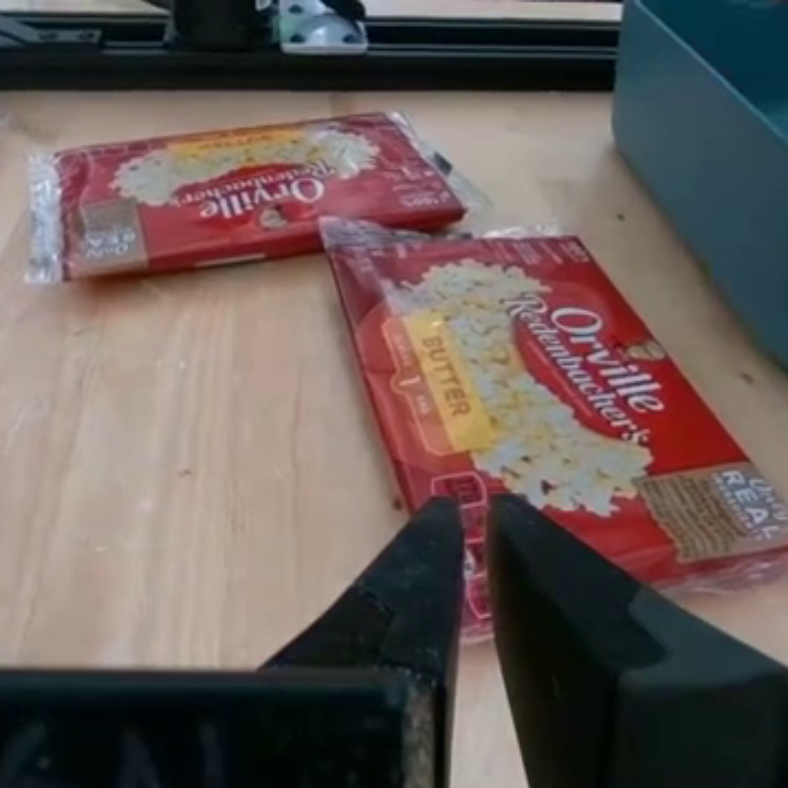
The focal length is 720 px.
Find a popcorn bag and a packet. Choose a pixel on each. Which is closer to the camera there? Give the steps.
Popcorn bag: pixel (535, 399), depth ≈ 21.2 cm
Packet: pixel (203, 199), depth ≈ 28.7 cm
Comparison: 21.2 < 28.7
Closer to the camera: popcorn bag
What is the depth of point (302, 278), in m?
0.277
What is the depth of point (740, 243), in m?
0.258
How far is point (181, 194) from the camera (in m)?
0.287
